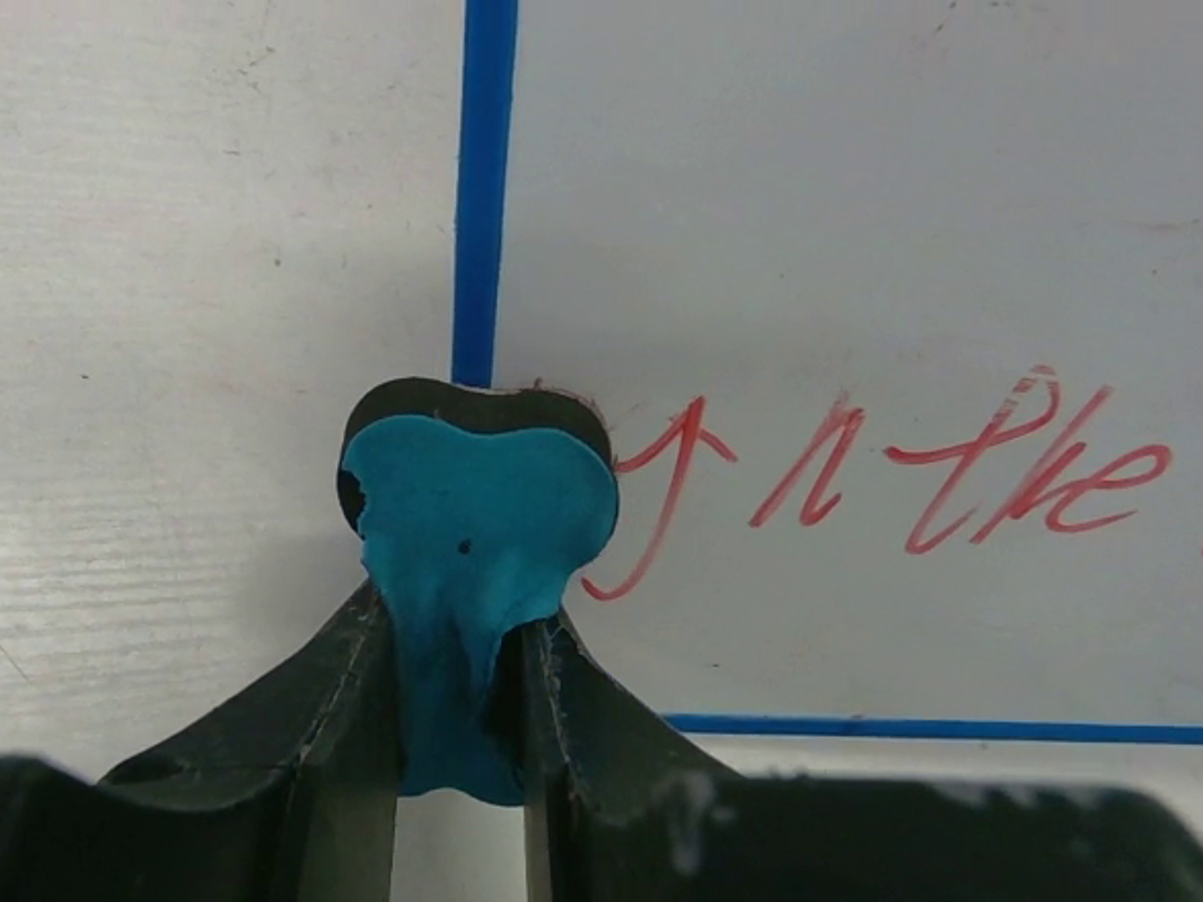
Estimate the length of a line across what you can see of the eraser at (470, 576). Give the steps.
True size ~ 5.4 cm
Edge pixels: (452, 785), (486, 394)
Size in the image = sqrt((486 - 452)**2 + (785 - 394)**2) = 392 px
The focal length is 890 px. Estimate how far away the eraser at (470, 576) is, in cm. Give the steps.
Distance = focal length * true size / size in the image = 890 * 5.4 / 392 = 12.3 cm
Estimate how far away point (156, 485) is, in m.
0.169
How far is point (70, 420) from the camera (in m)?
0.166
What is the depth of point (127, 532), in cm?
16.5
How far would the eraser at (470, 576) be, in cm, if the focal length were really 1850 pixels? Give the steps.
Distance = focal length * true size / size in the image = 1850 * 5.4 / 392 = 25.5 cm
